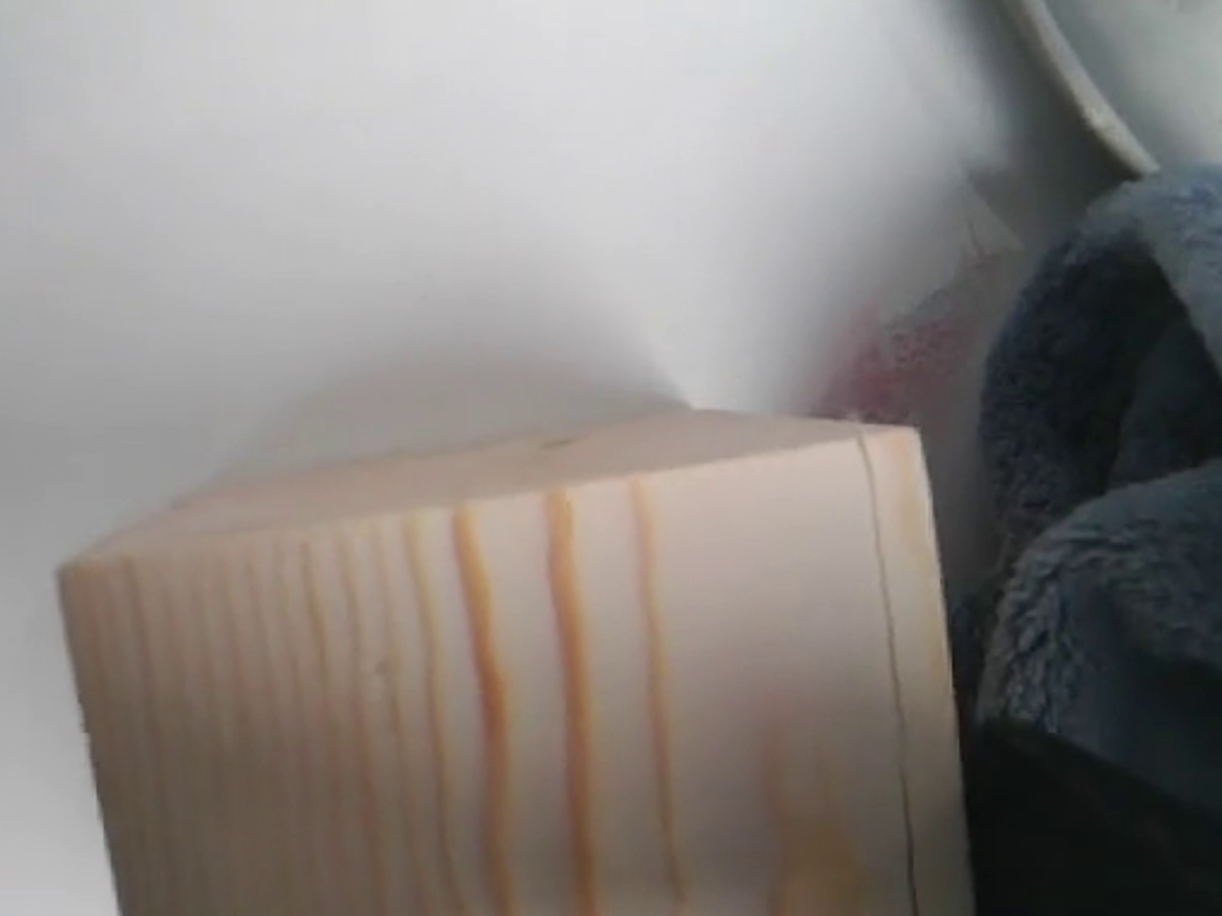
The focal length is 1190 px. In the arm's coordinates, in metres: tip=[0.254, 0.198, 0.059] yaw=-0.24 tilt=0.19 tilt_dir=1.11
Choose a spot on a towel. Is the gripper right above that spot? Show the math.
Towel: pixel (1090, 637)
Spot straight below the gripper: (465, 864)
Offset right in the picture ≈ 0.082 m
Offset up in the picture ≈ 0.016 m
Picture right, in the arm's axes = (cos(yaw), sin(yaw)) = (cos(-0.24), sin(-0.24)) = (0.971, -0.238)
Picture up, in the arm's axes = (-sin(yaw), cos(yaw)) = (0.238, 0.971)
Move = offset right * picture right + offset up * picture up = 0.082 * (0.971, -0.238) + 0.016 * (0.238, 0.971) = (0.083, -0.004) m
New position = tip + move = (0.254, 0.198) + (0.083, -0.004) = (0.337, 0.194) m
Distance to move = sqrt(0.083^2 + (-0.004)^2) = 0.083 m
Lined up (within 0.02 m)? 0.083 >= 0.02, so no
